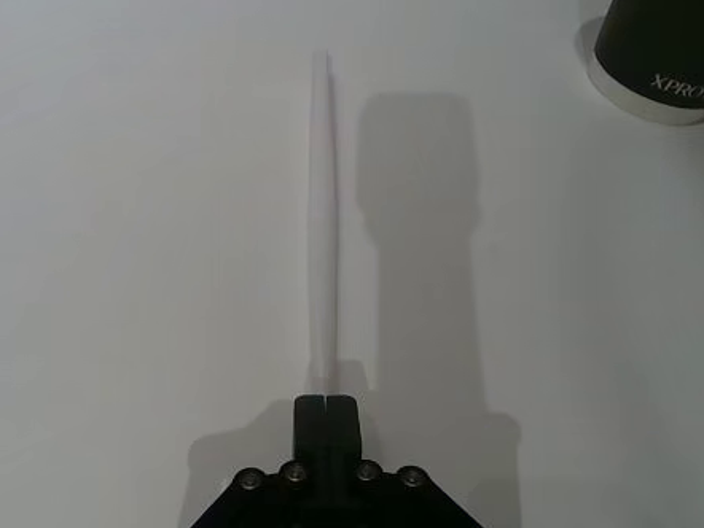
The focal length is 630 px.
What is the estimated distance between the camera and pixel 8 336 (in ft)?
0.590

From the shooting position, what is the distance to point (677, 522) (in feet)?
0.599

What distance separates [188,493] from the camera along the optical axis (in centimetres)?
16.2

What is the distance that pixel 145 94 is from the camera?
0.259 meters

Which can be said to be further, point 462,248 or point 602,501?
point 462,248

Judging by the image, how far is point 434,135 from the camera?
0.274 m

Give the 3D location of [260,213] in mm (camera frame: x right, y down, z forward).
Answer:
(-34, -18, 228)

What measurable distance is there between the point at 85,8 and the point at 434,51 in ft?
0.558

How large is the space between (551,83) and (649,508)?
206 mm

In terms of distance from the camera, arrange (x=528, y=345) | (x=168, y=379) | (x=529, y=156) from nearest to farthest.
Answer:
(x=168, y=379) < (x=528, y=345) < (x=529, y=156)

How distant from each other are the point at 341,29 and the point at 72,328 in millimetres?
205

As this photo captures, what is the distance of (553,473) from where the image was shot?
0.185 meters

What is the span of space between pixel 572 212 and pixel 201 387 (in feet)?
0.534

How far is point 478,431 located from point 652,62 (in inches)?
7.60

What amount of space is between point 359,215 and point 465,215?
0.139ft

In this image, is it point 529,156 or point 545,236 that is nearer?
point 545,236

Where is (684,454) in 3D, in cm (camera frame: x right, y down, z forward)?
(10.1, 5.8, 19.7)

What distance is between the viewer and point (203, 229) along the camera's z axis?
21.9 cm

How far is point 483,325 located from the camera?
214mm

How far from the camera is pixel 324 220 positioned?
23.2cm

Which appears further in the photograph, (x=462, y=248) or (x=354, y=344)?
(x=462, y=248)

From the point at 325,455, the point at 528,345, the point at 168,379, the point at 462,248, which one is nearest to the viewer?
the point at 325,455

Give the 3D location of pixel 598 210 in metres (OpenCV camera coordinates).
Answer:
(0.099, -0.021, 0.261)
